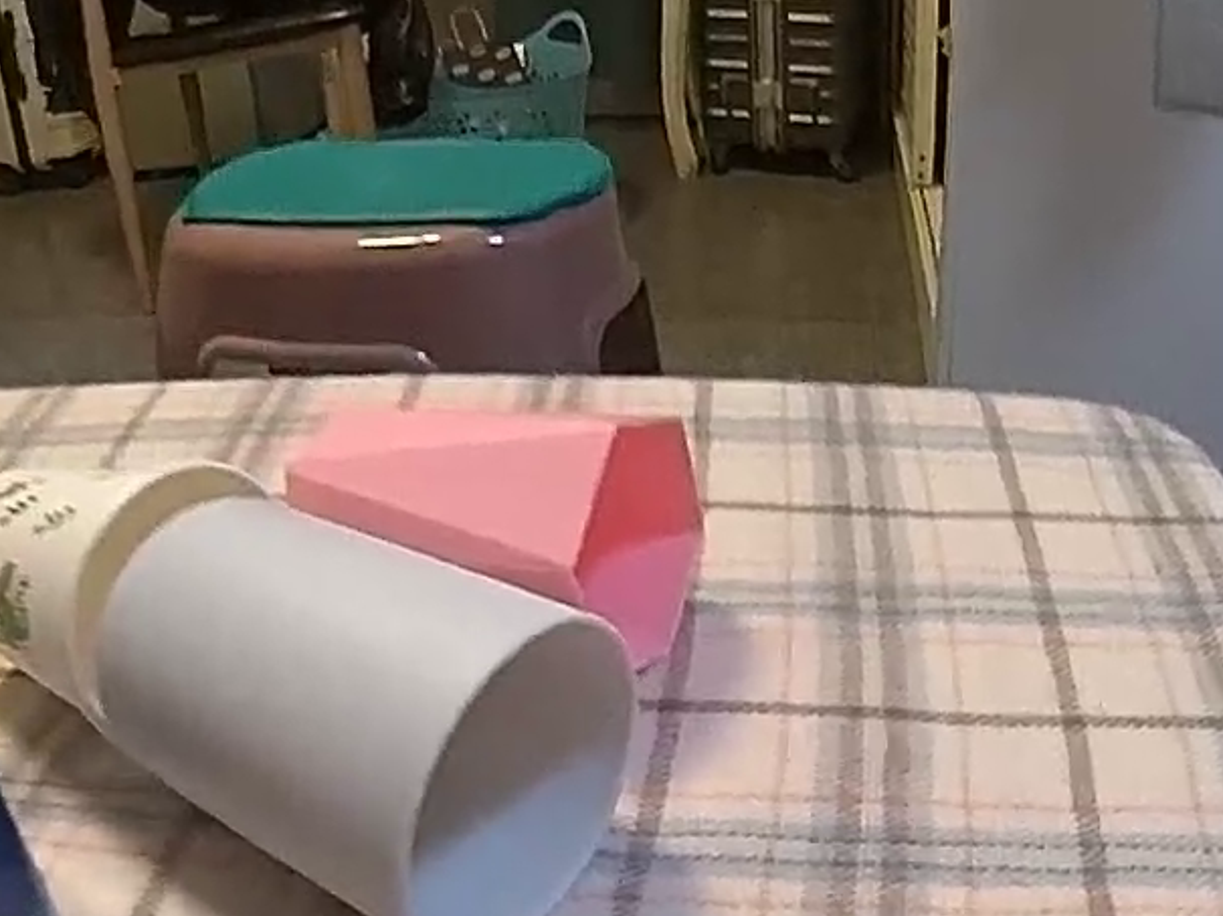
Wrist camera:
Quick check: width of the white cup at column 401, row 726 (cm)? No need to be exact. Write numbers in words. Six centimetres.
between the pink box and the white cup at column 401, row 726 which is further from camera The pink box.
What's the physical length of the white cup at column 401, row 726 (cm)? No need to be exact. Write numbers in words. Twelve centimetres.
